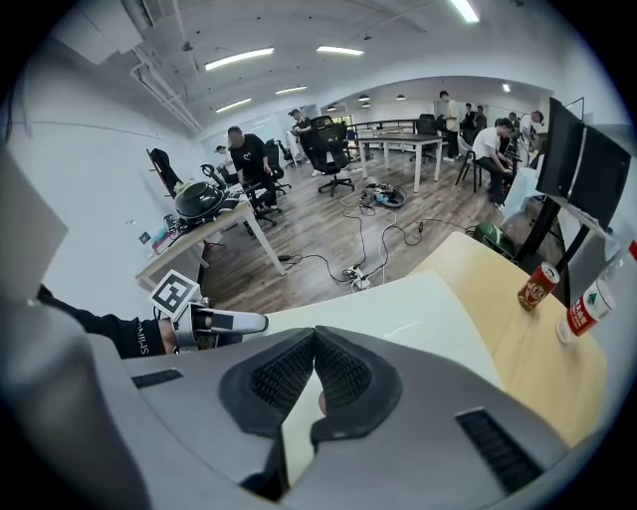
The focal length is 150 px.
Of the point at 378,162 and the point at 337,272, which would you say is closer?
the point at 337,272

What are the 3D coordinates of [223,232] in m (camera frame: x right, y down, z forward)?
(-1.715, -0.366, 2.612)

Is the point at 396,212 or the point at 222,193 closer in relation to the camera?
the point at 222,193

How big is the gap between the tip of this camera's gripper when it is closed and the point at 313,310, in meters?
0.127

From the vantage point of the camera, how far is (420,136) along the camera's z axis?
160.1 centimetres

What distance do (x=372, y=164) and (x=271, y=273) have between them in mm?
3505

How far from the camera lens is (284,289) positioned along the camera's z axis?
1.300 meters

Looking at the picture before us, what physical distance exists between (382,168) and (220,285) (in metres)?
3.683

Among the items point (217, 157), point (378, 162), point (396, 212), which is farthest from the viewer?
point (217, 157)

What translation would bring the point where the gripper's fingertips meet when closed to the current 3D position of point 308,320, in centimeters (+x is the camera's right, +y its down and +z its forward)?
(-0.2, 5.1, 11.0)

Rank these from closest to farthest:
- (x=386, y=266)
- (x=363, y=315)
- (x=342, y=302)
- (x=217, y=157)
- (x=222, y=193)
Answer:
(x=363, y=315), (x=342, y=302), (x=222, y=193), (x=386, y=266), (x=217, y=157)

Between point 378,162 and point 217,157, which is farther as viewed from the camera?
point 217,157

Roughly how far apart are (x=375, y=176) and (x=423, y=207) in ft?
4.649

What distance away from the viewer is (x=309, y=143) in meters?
2.015

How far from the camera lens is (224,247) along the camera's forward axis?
2194 mm

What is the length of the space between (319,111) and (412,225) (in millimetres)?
6347

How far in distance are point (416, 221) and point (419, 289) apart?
1.621 meters

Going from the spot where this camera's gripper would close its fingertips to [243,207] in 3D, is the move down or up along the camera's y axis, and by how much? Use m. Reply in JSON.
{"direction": "up", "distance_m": 0.340}

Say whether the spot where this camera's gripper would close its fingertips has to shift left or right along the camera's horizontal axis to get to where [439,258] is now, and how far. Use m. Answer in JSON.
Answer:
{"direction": "right", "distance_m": 0.303}

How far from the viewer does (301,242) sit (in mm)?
1716

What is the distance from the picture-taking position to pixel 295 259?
1.537 m

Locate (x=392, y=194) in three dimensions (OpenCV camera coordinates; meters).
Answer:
(1.042, -0.754, 1.789)

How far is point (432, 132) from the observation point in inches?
85.20

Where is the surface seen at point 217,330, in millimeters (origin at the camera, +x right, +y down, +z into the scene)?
(-136, 111, 179)

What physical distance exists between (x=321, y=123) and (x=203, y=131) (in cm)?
509.5

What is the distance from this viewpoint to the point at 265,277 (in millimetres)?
1475

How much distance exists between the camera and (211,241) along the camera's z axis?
7.828 feet
